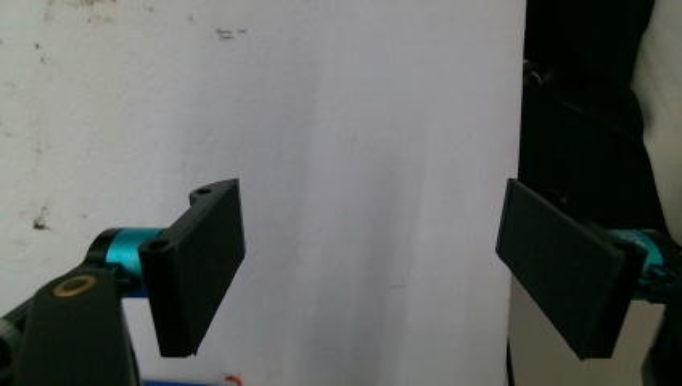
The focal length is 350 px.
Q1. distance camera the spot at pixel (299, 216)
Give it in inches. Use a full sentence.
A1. From the lens, the spot at pixel (299, 216) is about 7.5 inches away.

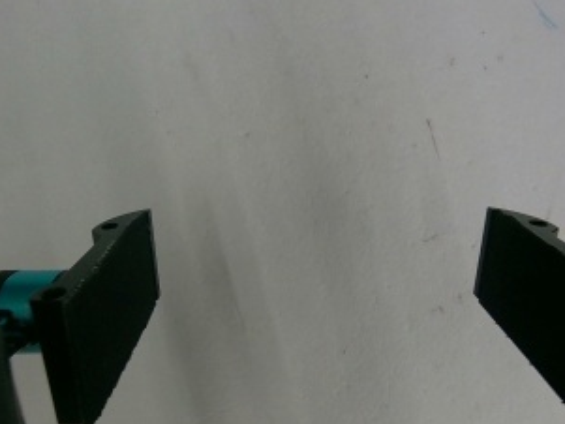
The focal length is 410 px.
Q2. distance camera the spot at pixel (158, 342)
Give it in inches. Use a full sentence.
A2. From the lens, the spot at pixel (158, 342) is about 5.7 inches away.

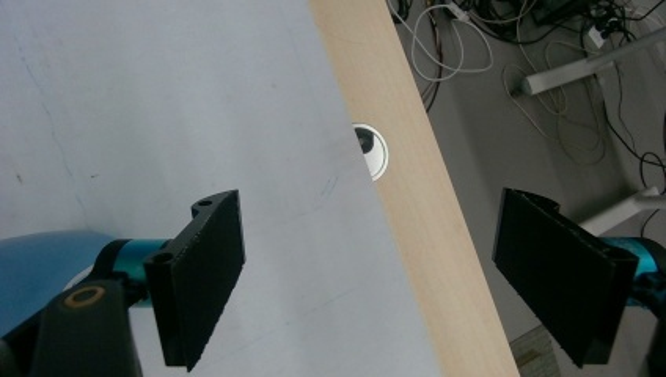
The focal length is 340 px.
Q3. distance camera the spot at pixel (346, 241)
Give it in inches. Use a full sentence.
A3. From the lens, the spot at pixel (346, 241) is about 11.2 inches away.

